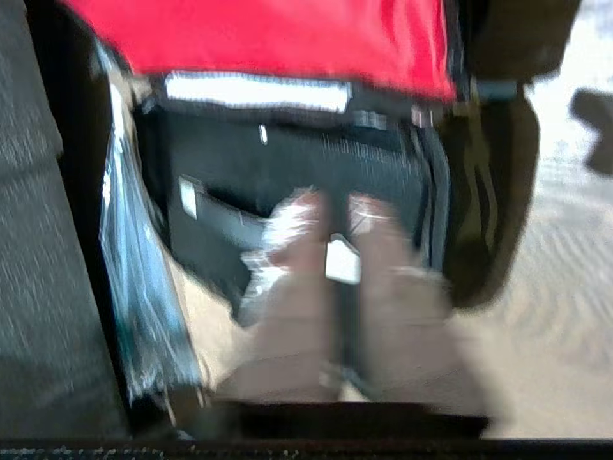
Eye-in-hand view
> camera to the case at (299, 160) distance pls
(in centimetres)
It's roughly 29.8 cm from the lens.
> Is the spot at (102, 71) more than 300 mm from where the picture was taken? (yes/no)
yes
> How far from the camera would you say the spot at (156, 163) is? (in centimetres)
It's about 39.4 cm away.
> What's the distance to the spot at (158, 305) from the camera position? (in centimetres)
The spot at (158, 305) sits about 77.9 cm away.
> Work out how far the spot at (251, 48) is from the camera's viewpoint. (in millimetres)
That's 274 mm.
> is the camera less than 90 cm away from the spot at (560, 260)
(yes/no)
yes
